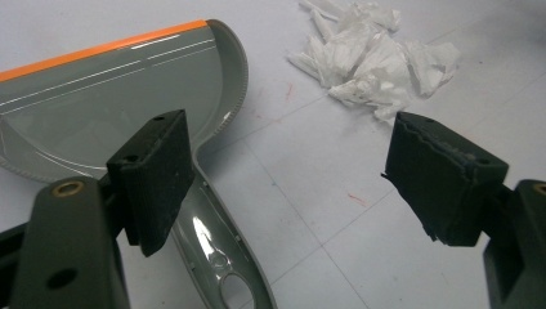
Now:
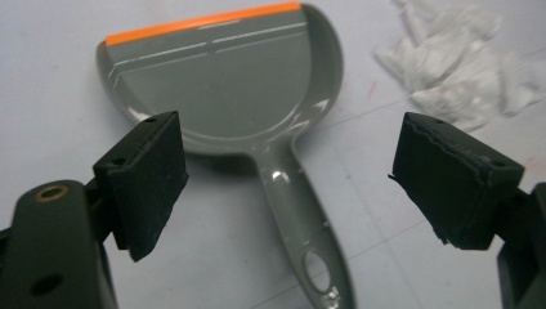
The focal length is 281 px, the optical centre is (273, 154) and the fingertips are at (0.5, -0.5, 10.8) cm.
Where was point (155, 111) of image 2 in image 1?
[46, 150]
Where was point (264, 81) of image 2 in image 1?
[172, 100]
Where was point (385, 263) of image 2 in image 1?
[325, 270]
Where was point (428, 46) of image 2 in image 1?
[334, 42]
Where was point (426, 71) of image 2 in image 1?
[338, 65]
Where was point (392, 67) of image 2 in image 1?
[306, 67]
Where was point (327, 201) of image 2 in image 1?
[253, 214]
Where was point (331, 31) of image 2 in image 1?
[238, 42]
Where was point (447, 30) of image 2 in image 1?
[350, 25]
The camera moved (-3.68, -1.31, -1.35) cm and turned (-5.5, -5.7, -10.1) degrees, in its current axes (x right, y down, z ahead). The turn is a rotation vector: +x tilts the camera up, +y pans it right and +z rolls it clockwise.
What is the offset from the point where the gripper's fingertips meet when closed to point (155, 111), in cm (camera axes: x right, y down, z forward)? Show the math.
Same point in image 1: (46, 150)
Lens distortion: small
With the camera's turn undone = (46, 150) rotated by (5.5, 5.7, 10.1) degrees = (93, 89)
Parallax in x = 93 - 155 = -62 px
Pixels from centre = 93 - 273 = -180 px
Depth = (focal length × move right - pixels from centre × move ahead) / parallax = (281 × (-3.68) - (-180) × (-1.35)) / (-62) = (-1034.08 - 243) / (-62) = -1277.08 / (-62) = 20.6 cm
Right of the camera = (x - centre x) × depth / focal length = (155 - 273) × 20.6 / 281 = -8.7 cm
Down from the camera = (y - centre y) × depth / focal length = (111 - 154) × 20.6 / 281 = -3.2 cm
From the fingertips = (right, down, depth) - fingertips = (-8.7, -3.2, 20.6) - (0.5, -0.5, 10.8) = (-9.2, -2.7, 9.8) cm
Between the fingers? no
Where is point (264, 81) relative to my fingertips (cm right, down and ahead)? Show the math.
Same point in image 1: (172, 100)
Lens distortion: small
With the camera's turn undone = (172, 100) rotated by (5.5, 5.7, 10.1) degrees = (214, 59)
Parallax in x = 214 - 264 = -50 px
Pixels from centre = 214 - 273 = -59 px
Depth = (focal length × move right - pixels from centre × move ahead) / parallax = (281 × (-3.68) - (-59) × (-1.35)) / (-50) = (-1034.08 - 79.65) / (-50) = -1113.73 / (-50) = 22.3 cm
Right of the camera = (x - centre x) × depth / focal length = (264 - 273) × 22.3 / 281 = -0.7 cm
Down from the camera = (y - centre y) × depth / focal length = (81 - 154) × 22.3 / 281 = -5.8 cm
From the fingertips = (right, down, depth) - fingertips = (-0.7, -5.8, 22.3) - (0.5, -0.5, 10.8) = (-1.2, -5.3, 11.5) cm
Between the fingers? no
